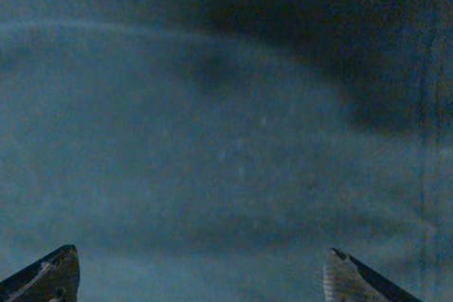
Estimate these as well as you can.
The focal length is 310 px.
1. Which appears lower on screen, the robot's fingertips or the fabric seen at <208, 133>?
The robot's fingertips are lower in the picture.
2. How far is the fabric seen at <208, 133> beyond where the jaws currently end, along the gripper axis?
It's 7.8 centimeters.
